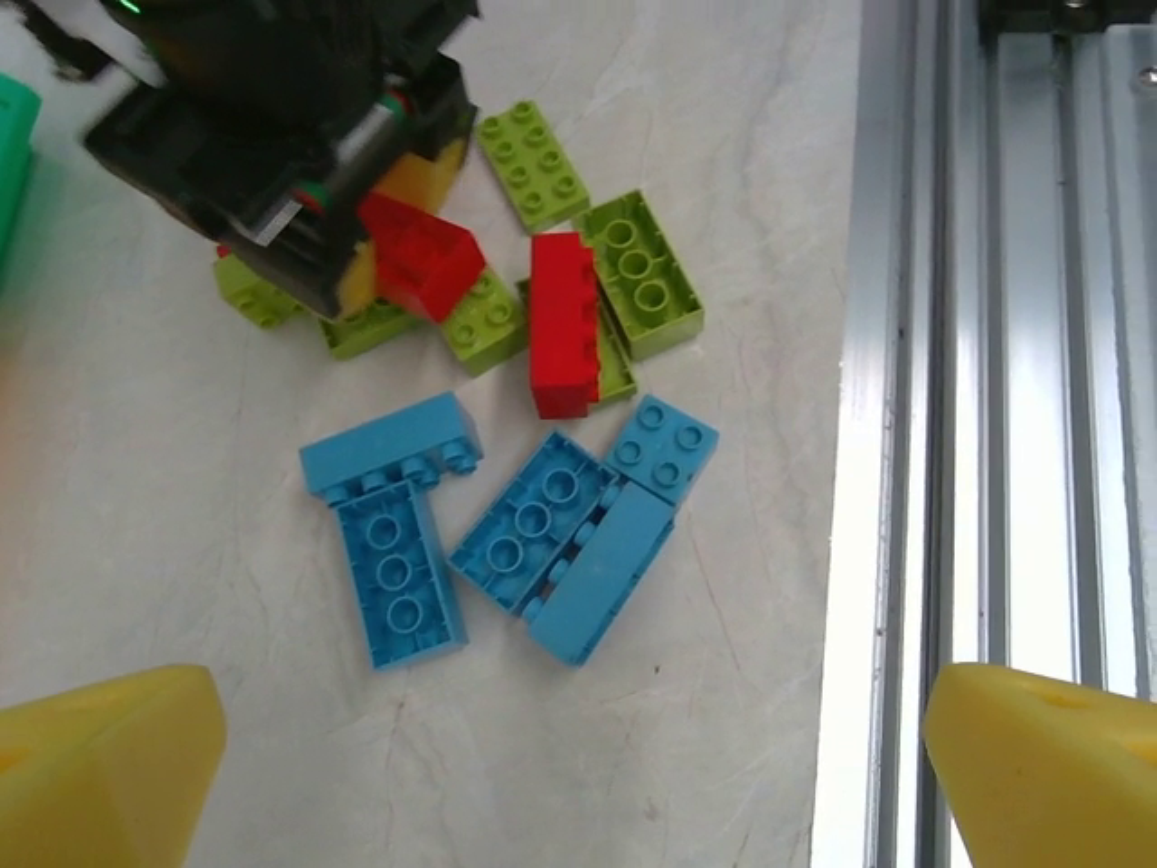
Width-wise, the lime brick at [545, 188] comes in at 31 mm.
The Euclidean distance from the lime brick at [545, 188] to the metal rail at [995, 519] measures 226 mm.
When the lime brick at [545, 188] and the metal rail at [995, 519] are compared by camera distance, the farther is the lime brick.
